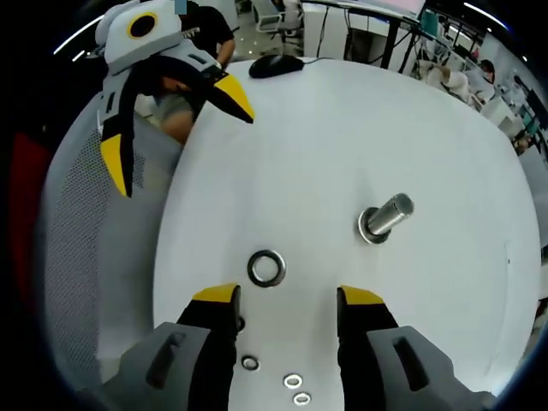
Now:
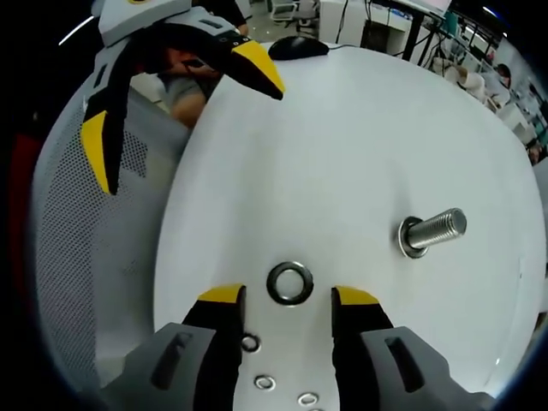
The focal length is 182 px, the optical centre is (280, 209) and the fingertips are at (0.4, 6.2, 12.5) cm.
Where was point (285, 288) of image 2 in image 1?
[262, 271]
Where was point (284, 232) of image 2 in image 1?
[261, 228]
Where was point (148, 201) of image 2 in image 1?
[147, 210]
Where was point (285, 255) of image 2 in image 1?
[262, 246]
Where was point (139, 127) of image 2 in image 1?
[138, 144]
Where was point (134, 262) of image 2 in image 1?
[135, 264]
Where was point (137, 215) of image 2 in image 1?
[138, 222]
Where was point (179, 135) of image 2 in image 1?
[173, 151]
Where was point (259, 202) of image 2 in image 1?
[241, 206]
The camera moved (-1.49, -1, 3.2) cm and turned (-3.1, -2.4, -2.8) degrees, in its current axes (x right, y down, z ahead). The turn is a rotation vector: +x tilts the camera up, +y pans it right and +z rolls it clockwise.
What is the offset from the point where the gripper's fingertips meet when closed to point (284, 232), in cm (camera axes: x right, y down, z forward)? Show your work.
Match in image 1: (261, 228)
Lens distortion: small
Without the rotation = (261, 228) rotated by (3.1, 2.4, 2.8) degrees = (268, 217)
Parallax in x = 268 - 284 = -16 px
Pixels from centre = 268 - 280 = -12 px
Depth = (focal length · move right - pixels from centre · move ahead) / parallax = (182 · (-1.49) - (-12) · 3.2) / (-16) = (-271.18 - (-38.4)) / (-16) = -232.78 / (-16) = 14.5 cm
Right of the camera = (x - centre x) · depth / focal length = (284 - 280) · 14.5 / 182 = 0.3 cm
Down from the camera = (y - centre y) · depth / focal length = (232 - 209) · 14.5 / 182 = 1.8 cm
From the fingertips = (right, down, depth) - fingertips = (0.3, 1.8, 14.5) - (0.4, 6.2, 12.5) = (-0.1, -4.4, 2.0) cm
Is that point where the fingertips would close? no
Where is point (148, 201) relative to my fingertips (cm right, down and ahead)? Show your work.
Match in image 1: (147, 210)
Lens distortion: too large to triangulate
Depth ≈ 15.9 cm
Right of the camera ≈ -14.2 cm
Down from the camera ≈ -0.8 cm
From the fingertips = (right, down, depth) - fingertips = (-14.2, -0.8, 15.9) - (0.4, 6.2, 12.5) = (-14.6, -7.0, 3.4) cm
Is that point where the fingertips would close? no
